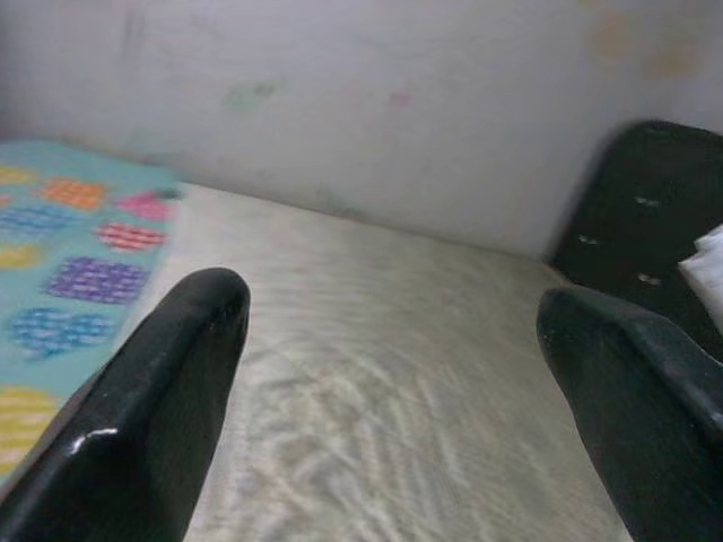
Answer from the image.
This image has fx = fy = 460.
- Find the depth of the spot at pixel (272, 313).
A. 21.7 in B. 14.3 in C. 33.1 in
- C
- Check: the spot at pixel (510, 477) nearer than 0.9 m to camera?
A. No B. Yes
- B
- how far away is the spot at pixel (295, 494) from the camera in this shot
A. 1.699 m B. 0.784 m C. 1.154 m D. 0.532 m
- D
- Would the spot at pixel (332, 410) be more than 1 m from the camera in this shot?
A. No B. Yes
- A
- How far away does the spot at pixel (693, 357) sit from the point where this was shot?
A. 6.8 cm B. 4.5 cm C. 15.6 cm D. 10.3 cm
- A
